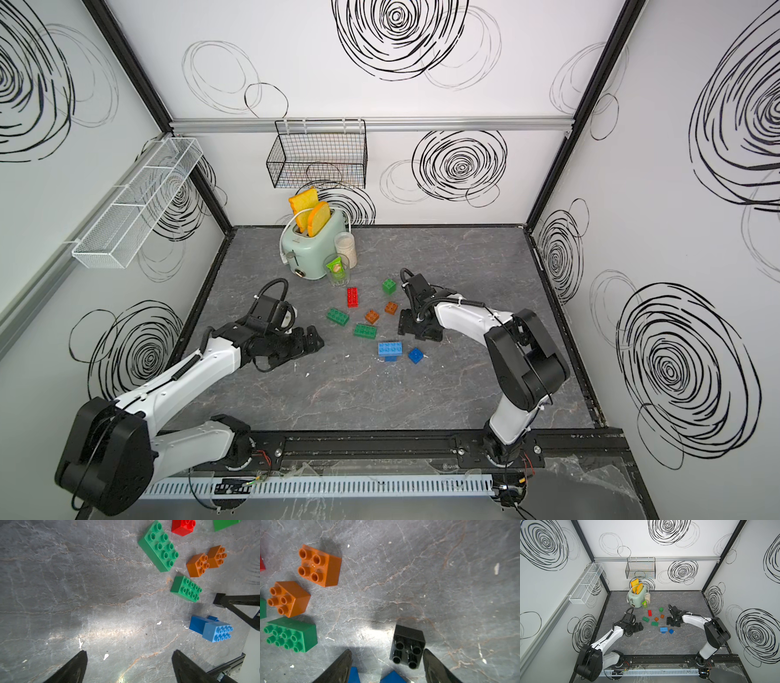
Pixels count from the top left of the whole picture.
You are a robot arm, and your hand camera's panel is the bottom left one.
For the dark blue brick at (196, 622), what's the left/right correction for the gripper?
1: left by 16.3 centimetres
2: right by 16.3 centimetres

2

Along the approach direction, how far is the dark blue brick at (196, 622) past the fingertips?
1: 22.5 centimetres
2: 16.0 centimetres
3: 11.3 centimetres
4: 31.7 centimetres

3

